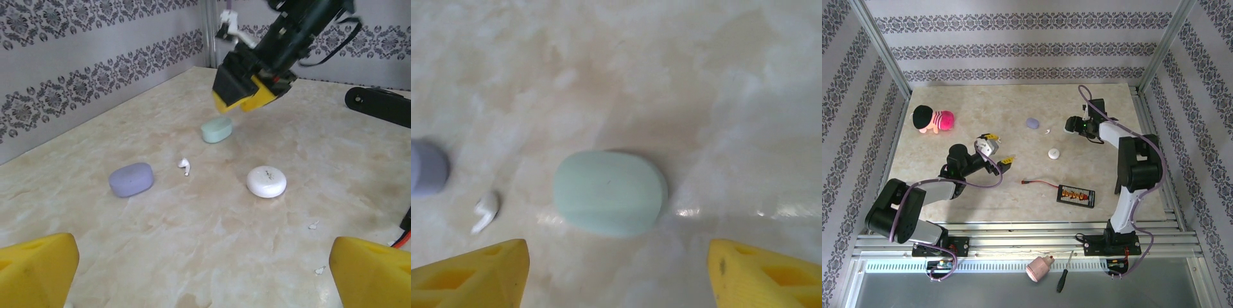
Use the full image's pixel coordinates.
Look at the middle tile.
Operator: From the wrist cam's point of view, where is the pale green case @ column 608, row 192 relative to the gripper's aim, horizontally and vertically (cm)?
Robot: Left: 0.5 cm; up: 0.3 cm
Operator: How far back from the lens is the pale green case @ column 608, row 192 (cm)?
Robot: Approximately 12.0 cm
